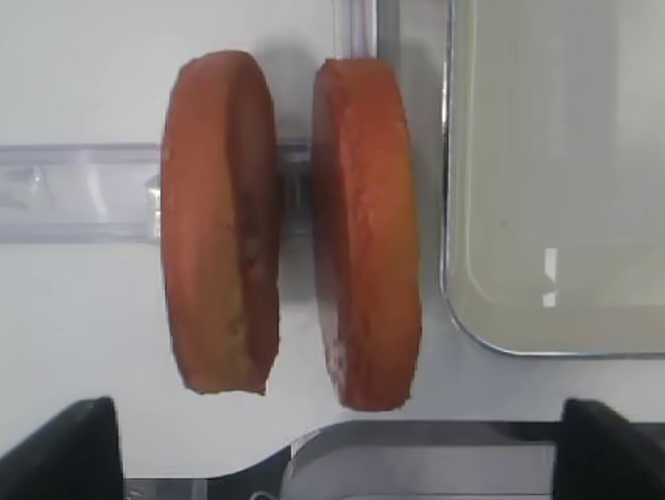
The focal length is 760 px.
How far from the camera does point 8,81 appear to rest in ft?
0.854

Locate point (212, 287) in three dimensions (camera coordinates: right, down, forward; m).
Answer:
(-0.027, 0.008, 0.171)

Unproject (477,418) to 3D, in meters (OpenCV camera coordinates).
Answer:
(0.054, 0.063, 0.287)

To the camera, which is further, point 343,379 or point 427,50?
point 427,50

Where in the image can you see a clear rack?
[17,193]

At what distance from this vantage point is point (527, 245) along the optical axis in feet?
0.881

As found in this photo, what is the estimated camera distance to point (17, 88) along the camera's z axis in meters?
0.261

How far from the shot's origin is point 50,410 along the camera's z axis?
29.0cm

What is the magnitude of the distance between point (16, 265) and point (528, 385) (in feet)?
0.629

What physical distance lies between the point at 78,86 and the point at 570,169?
170 millimetres

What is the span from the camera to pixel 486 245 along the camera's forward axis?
0.883 ft

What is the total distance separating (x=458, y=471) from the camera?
1.796 feet

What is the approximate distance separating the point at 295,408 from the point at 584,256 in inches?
4.70

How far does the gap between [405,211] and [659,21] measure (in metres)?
0.135

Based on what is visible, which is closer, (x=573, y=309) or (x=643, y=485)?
(x=643, y=485)

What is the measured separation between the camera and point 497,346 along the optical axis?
25.5 cm

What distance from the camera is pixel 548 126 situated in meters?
0.258

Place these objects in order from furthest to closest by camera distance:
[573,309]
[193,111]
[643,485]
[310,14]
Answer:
[573,309] > [310,14] > [193,111] > [643,485]
